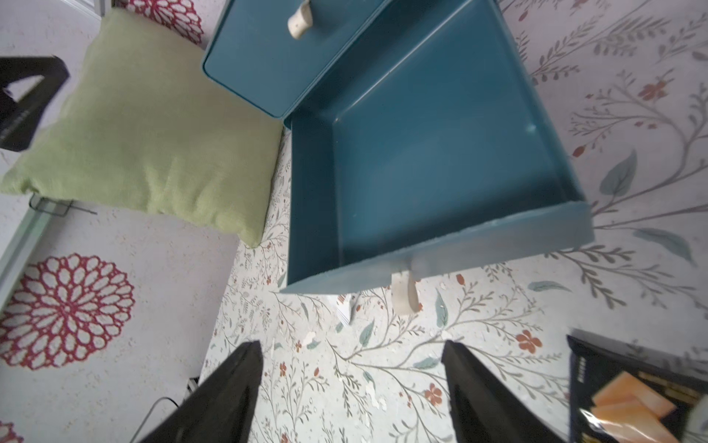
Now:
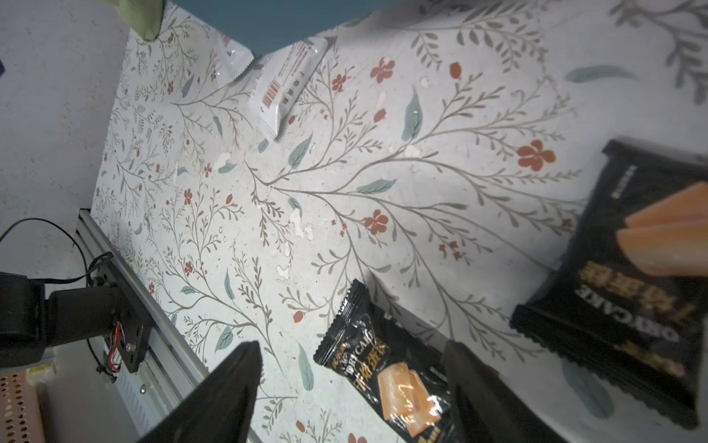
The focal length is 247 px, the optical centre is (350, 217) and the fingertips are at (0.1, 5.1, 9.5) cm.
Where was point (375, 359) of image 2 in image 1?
out of view
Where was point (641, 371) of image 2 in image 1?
out of view
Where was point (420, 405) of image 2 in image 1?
out of view
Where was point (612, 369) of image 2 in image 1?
out of view
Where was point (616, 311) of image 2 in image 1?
out of view
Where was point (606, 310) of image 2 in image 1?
out of view
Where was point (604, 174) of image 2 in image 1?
[571, 361]
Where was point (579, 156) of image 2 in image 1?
[555, 342]
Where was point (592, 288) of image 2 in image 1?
out of view
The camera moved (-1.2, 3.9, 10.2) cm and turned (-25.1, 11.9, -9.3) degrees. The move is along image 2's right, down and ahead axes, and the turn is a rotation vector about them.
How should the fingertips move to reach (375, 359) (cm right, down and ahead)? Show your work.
Match in image 1: out of view, so can't triangulate
Estimated depth ≈ 13.4 cm
Right of the camera ≈ 1.4 cm
Down from the camera ≈ 7.2 cm
From the fingertips = (right, down, depth) − fingertips = (1.4, 7.2, 13.4) − (0.1, 5.1, 9.5) = (1.3, 2.1, 3.9) cm
Would closing now pinch that exact spot? no
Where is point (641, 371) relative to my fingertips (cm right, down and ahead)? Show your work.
Match in image 1: out of view, so can't triangulate
Estimated depth ≈ 8.7 cm
Right of the camera ≈ 10.3 cm
Down from the camera ≈ 5.1 cm
From the fingertips = (right, down, depth) − fingertips = (10.3, 5.1, 8.7) − (0.1, 5.1, 9.5) = (10.2, 0.0, -0.8) cm
Would closing now pinch that exact spot? no
